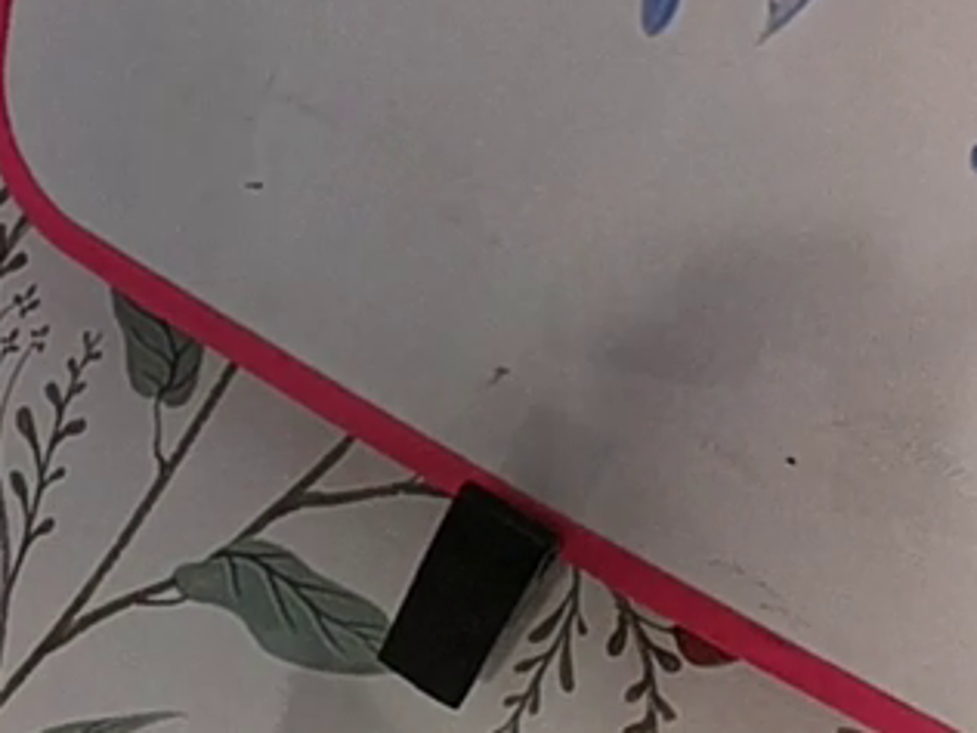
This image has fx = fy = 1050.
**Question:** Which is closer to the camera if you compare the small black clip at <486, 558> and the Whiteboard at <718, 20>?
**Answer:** The Whiteboard.

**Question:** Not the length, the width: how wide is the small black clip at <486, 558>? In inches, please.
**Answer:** 0.5 in.

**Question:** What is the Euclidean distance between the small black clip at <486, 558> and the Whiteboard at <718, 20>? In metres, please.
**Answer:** 0.067 m.

